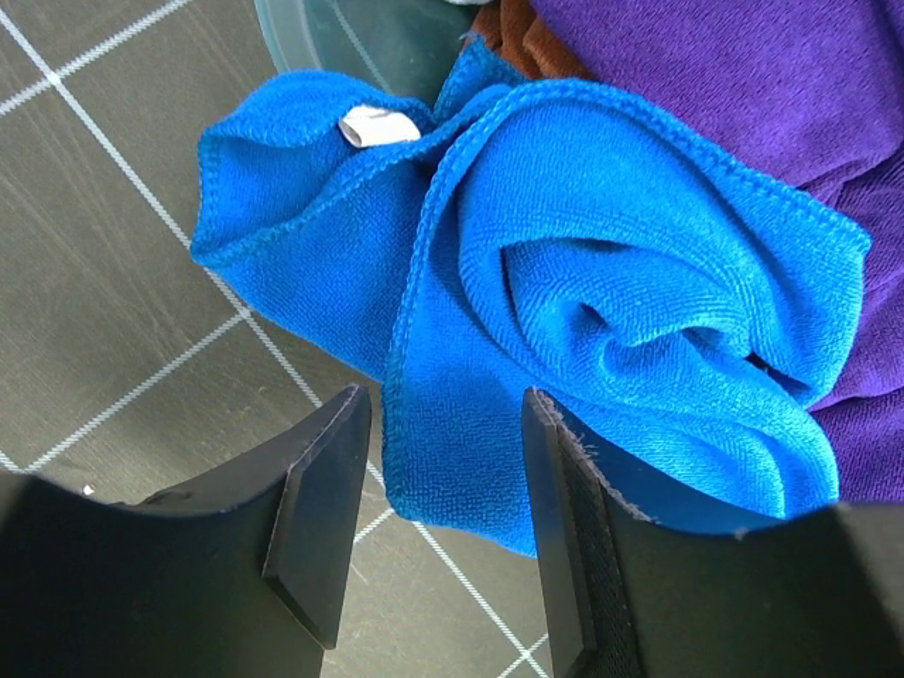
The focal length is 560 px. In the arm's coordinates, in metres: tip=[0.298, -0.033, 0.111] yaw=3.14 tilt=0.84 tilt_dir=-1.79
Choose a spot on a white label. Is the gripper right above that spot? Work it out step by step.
White label: at (375, 127)
Spot straight below the gripper: (443, 404)
Gap right in the image ≈ -0.017 m
Gap up in the image ≈ 0.075 m
Image right, in the arm's axes = (cos(yaw), sin(yaw)) = (cos(3.14), sin(3.14)) = (-1.000, 0.002)
Image up, in the arm's axes = (-sin(yaw), cos(yaw)) = (-0.002, -1.000)
Move = gap right × image right + gap up × image up = -0.017 × (-1.000, 0.002) + 0.075 × (-0.002, -1.000) = (0.017, -0.075) m
New position = tip + move = (0.298, -0.033) + (0.017, -0.075) = (0.315, -0.108) m
Length of the move = √(0.017² + (-0.075)²) = 0.077 m
Lined up (within 0.02 m)? 0.077 ≥ 0.02, so no
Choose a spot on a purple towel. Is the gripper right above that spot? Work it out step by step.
Purple towel: at (735, 71)
Spot straight below the gripper: (443, 404)
Gap right in the image ≈ 0.080 m
Gap up in the image ≈ 0.092 m
Image right, in the arm's axes = (cos(yaw), sin(yaw)) = (cos(3.14), sin(3.14)) = (-1.000, 0.002)
Image up, in the arm's axes = (-sin(yaw), cos(yaw)) = (-0.002, -1.000)
Move = gap right × image right + gap up × image up = 0.080 × (-1.000, 0.002) + 0.092 × (-0.002, -1.000) = (-0.080, -0.092) m
New position = tip + move = (0.298, -0.033) + (-0.080, -0.092) = (0.218, -0.125) m
Length of the move = √((-0.080)² + (-0.092)²) = 0.122 m
Lined up (within 0.02 m)? 0.122 ≥ 0.02, so no
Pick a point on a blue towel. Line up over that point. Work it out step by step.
Blue towel: at (622, 283)
Spot straight below the gripper: (443, 404)
Gap right in the image ≈ 0.041 m
Gap up in the image ≈ 0.033 m
Image right, in the arm's axes = (cos(yaw), sin(yaw)) = (cos(3.14), sin(3.14)) = (-1.000, 0.002)
Image up, in the arm's axes = (-sin(yaw), cos(yaw)) = (-0.002, -1.000)
Move = gap right × image right + gap up × image up = 0.041 × (-1.000, 0.002) + 0.033 × (-0.002, -1.000) = (-0.041, -0.033) m
New position = tip + move = (0.298, -0.033) + (-0.041, -0.033) = (0.257, -0.066) m
Length of the move = √((-0.041)² + (-0.033)²) = 0.053 m
Lined up before the move (within 0.02 m)? 0.053 ≥ 0.02, so no
